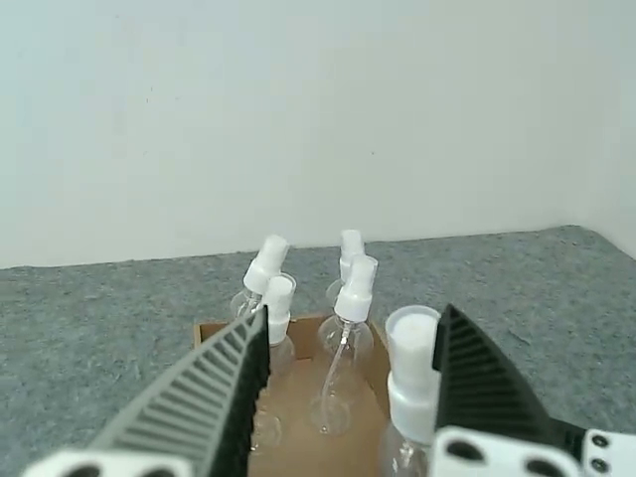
The z-distance from the camera to pixel (24,208) is forty-five centimetres.
From where the picture was taken, pixel (256,171) is about fifty-one centimetres away.
In camera coordinates, pixel (138,420) has a depth of eight centimetres.
Measured point to point, pixel (591,191) and pixel (24,208) are seventy-two centimetres apart.
The camera's distance to pixel (591,191) comes out to sixty-five centimetres.
